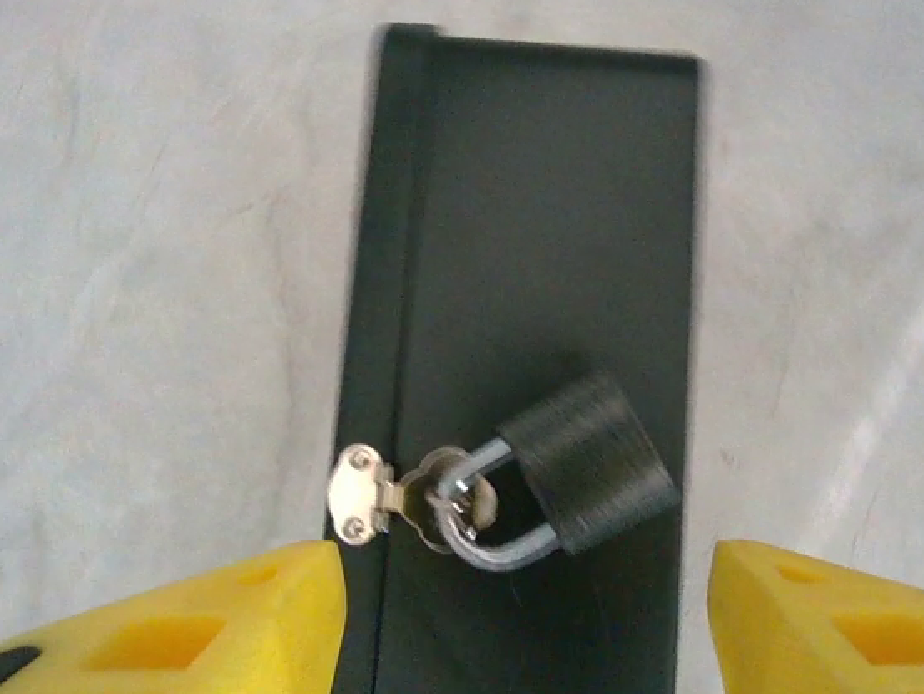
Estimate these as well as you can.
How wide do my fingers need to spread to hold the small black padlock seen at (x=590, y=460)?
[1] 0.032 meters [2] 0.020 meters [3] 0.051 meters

[1] 0.032 meters

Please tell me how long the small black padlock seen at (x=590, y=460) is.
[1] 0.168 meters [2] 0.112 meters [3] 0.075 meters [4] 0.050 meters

[4] 0.050 meters

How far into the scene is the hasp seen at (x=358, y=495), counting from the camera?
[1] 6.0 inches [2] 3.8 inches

[1] 6.0 inches

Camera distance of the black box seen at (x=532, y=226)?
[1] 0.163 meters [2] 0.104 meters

[1] 0.163 meters

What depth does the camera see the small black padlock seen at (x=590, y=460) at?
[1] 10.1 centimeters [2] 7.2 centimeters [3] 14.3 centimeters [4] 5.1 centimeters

[3] 14.3 centimeters

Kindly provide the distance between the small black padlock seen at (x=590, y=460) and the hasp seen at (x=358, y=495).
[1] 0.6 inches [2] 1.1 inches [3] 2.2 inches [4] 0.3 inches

[3] 2.2 inches

